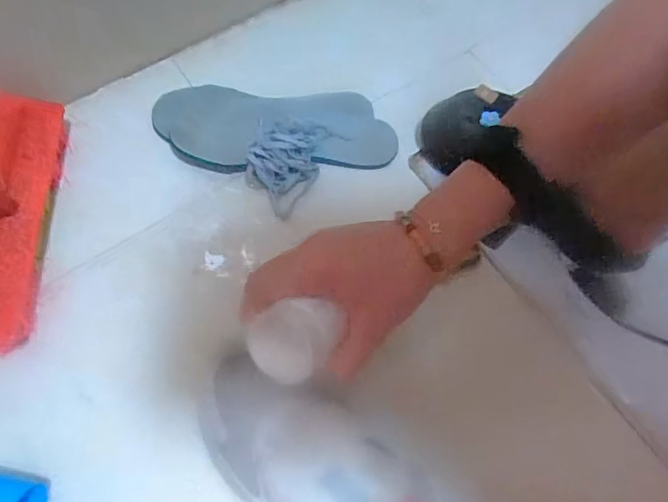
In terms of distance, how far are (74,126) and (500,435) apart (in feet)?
1.709

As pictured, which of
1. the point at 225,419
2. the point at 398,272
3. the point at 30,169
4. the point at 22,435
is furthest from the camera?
the point at 30,169

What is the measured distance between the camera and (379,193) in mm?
537

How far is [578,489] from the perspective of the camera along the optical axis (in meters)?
0.448

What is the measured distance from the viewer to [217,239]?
0.487 metres

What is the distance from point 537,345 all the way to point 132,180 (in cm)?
42.3

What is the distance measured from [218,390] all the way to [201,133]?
0.266 m

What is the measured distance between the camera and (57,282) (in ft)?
1.592

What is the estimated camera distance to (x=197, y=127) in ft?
1.756

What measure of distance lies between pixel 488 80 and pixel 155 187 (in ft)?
1.306

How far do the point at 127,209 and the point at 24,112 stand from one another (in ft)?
0.414

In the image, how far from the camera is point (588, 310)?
49.1 cm

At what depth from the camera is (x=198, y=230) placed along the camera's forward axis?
0.499 meters

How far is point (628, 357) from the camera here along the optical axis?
0.483 metres

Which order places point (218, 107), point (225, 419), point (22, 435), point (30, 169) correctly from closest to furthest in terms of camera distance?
point (225, 419), point (22, 435), point (30, 169), point (218, 107)

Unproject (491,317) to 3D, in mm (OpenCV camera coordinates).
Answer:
(144, 61, 485)

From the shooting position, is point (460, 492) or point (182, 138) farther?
point (182, 138)

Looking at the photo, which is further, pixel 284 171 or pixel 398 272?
pixel 284 171

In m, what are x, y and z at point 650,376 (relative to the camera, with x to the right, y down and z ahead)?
(0.285, 0.113, 0.477)

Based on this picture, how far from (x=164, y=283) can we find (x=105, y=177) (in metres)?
0.140

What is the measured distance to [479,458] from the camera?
456mm

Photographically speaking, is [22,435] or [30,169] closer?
[22,435]

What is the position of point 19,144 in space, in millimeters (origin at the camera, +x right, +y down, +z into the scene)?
(-288, -98, 481)
